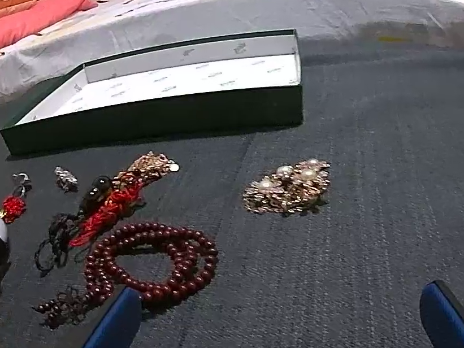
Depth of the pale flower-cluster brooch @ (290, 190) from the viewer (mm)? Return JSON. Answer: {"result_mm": 210}
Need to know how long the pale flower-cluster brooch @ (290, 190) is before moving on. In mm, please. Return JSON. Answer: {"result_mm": 54}
